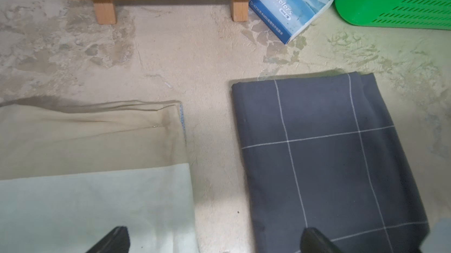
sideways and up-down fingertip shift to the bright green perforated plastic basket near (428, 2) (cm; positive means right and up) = 25, 12
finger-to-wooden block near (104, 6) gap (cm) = 23
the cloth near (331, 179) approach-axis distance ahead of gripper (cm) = 10
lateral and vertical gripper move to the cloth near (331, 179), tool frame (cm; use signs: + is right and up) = 13, -5
